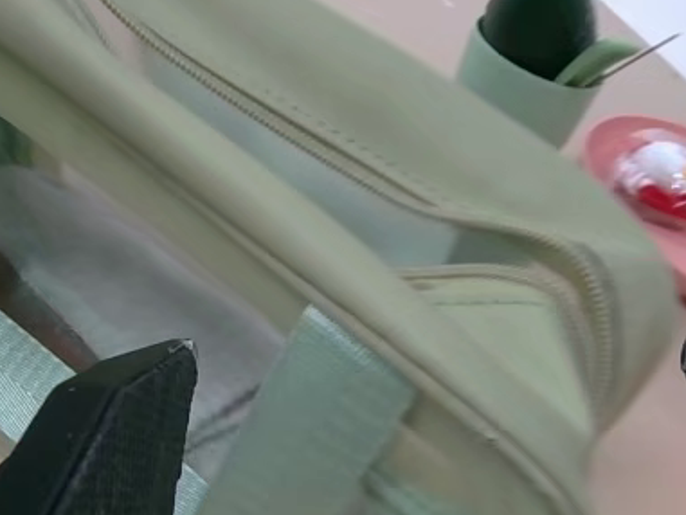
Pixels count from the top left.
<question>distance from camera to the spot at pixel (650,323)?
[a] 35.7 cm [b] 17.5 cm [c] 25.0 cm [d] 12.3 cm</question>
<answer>b</answer>
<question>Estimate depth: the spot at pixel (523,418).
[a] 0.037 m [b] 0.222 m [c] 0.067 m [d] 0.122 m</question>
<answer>d</answer>
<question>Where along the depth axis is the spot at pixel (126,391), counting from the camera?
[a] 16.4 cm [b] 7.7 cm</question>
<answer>b</answer>
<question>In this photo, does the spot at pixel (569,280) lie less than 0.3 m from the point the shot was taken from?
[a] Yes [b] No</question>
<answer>a</answer>
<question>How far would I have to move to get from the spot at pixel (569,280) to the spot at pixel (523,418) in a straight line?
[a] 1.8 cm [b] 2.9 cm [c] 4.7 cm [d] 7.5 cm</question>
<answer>c</answer>
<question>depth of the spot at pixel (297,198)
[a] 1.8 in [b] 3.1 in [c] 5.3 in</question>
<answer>c</answer>
